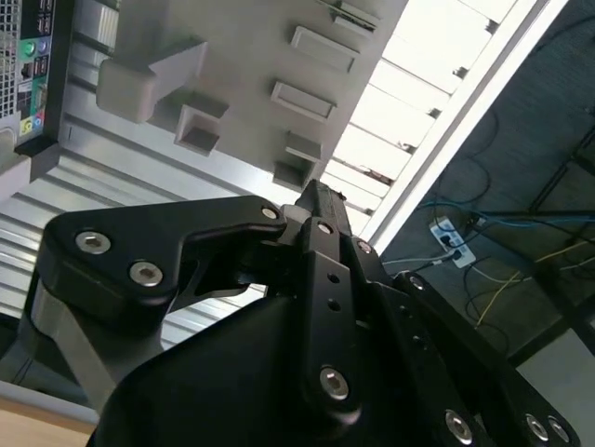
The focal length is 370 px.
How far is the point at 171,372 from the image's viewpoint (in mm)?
61

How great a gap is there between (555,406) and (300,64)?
1716 mm

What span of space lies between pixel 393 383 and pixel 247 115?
11.98 inches

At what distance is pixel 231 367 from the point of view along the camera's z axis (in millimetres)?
68

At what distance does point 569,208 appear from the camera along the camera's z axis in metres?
1.236

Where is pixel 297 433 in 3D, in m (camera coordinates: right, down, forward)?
(0.000, 0.036, 0.061)

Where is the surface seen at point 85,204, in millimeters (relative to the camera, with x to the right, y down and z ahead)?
(-239, -18, 414)

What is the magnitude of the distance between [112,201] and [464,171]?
1.142 metres

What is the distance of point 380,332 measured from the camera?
0.092 m

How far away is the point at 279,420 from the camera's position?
0.062m

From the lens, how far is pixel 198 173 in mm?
387

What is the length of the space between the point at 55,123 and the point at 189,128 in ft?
0.437

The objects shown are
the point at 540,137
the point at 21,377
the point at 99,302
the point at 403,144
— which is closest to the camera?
the point at 99,302

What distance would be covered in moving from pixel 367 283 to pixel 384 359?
2.6cm

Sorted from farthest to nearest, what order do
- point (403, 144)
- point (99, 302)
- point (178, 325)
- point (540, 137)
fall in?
point (540, 137) → point (178, 325) → point (403, 144) → point (99, 302)

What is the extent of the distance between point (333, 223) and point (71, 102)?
0.340 m

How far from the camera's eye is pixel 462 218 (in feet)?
4.350

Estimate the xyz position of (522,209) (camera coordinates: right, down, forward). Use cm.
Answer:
(80.0, -3.8, 128.8)

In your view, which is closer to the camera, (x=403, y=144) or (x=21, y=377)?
(x=403, y=144)

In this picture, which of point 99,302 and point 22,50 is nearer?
point 99,302

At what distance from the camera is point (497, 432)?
0.084 meters

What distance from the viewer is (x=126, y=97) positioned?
0.205 metres

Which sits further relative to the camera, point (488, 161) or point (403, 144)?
point (488, 161)
